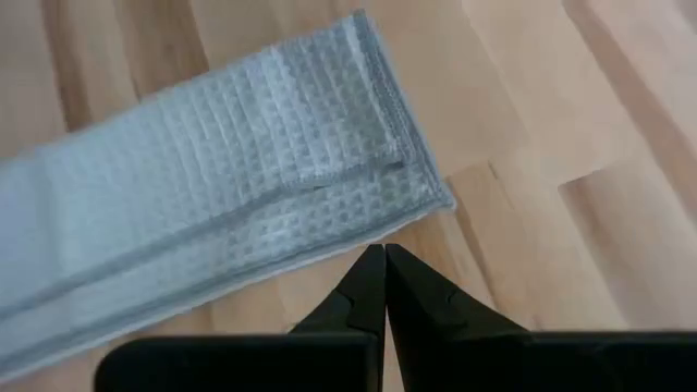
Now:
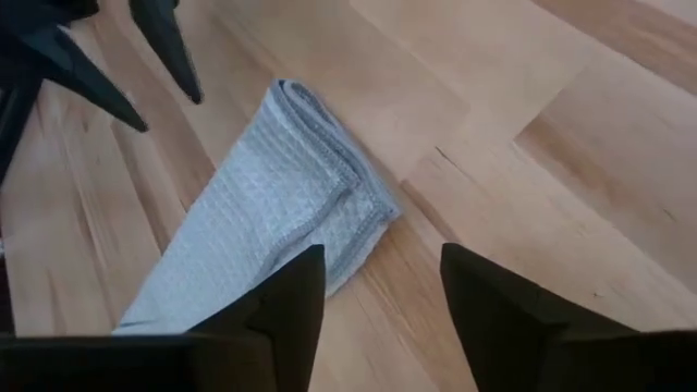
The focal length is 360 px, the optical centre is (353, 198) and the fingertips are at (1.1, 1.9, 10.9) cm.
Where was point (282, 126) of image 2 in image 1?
[355, 65]
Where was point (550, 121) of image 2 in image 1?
[589, 185]
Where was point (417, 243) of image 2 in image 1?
[439, 239]
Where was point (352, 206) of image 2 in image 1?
[399, 180]
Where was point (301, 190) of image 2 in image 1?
[335, 137]
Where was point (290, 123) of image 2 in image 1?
[367, 67]
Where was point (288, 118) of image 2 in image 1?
[367, 60]
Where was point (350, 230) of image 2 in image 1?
[390, 203]
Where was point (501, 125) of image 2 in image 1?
[550, 170]
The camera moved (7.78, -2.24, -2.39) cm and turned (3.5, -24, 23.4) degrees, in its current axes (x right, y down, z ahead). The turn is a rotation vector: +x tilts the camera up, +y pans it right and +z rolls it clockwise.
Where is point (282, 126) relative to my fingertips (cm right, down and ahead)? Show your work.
In image 1: (355, 65)
Lens distortion: small
Without the rotation = (355, 65) rotated by (-3.5, 24, -23.4) degrees = (456, 61)
Disparity in x = 456 − 282 = 174 px
Pixels from centre = 456 − 353 = 103 px
Depth = (focal length × move right − pixels from centre × move ahead) ÷ disparity = (360 × 7.78 − 103 × (-2.39)) ÷ 174 = (2800.8 − (-246.17)) ÷ 174 = 3046.97 ÷ 174 = 17.5 cm
Right of the camera = (x − centre x) × depth ÷ focal length = (282 − 353) × 17.5 ÷ 360 = -3.5 cm
Down from the camera = (y − centre y) × depth ÷ focal length = (126 − 198) × 17.5 ÷ 360 = -3.5 cm
From the fingertips = (right, down, depth) − fingertips = (-3.5, -3.5, 17.5) − (1.1, 1.9, 10.9) = (-4.6, -5.4, 6.6) cm
Would closing now pinch that exact spot? no
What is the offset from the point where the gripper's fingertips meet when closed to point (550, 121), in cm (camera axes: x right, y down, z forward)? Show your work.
In image 1: (589, 185)
Lens distortion: small
Without the rotation = (589, 185) rotated by (-3.5, 24, -23.4) degrees = (861, 26)
Disparity in x = 861 − 550 = 311 px
Pixels from centre = 861 − 353 = 508 px
Depth = (focal length × move right − pixels from centre × move ahead) ÷ disparity = (360 × 7.78 − 508 × (-2.39)) ÷ 311 = (2800.8 − (-1214.12)) ÷ 311 = 4014.92 ÷ 311 = 12.9 cm
Right of the camera = (x − centre x) × depth ÷ focal length = (550 − 353) × 12.9 ÷ 360 = 7.1 cm
Down from the camera = (y − centre y) × depth ÷ focal length = (121 − 198) × 12.9 ÷ 360 = -2.8 cm
From the fingertips = (right, down, depth) − fingertips = (7.1, -2.8, 12.9) − (1.1, 1.9, 10.9) = (6.0, -4.7, 2.0) cm
Would closing now pinch that exact spot? no
